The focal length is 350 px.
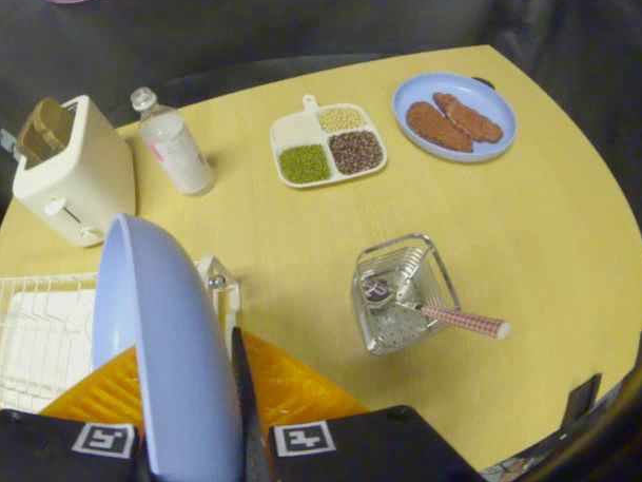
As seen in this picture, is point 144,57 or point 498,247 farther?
point 144,57

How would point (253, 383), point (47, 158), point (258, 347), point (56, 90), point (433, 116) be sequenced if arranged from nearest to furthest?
point (253, 383), point (258, 347), point (47, 158), point (433, 116), point (56, 90)

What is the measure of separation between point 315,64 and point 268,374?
0.754 meters

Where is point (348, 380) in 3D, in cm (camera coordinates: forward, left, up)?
(34.4, -4.0, -16.9)

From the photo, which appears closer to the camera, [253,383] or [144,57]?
[253,383]

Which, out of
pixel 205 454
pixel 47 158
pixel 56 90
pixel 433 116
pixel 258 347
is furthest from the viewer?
pixel 56 90

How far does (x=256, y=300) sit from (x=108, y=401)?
0.317 m

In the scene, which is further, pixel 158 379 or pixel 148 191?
pixel 148 191

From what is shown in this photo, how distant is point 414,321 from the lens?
1.165 ft

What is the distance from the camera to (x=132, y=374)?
0.320ft

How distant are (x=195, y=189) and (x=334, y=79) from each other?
14.04 inches

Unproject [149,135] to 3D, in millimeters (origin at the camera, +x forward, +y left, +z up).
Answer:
(370, 208, 150)

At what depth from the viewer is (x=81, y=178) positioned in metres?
0.350

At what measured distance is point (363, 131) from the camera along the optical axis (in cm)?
49.3

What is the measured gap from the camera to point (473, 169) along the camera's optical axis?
1.502 feet

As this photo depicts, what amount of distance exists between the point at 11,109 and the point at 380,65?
889 mm

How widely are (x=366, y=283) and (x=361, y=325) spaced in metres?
0.052

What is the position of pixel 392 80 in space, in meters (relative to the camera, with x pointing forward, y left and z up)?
(0.564, -0.153, 0.321)

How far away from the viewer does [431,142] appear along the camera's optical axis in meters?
0.464

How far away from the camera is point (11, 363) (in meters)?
0.338

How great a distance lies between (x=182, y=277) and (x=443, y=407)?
1.128 ft

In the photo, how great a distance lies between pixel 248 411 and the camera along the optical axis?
0.093 meters

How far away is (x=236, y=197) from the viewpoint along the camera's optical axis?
474 mm
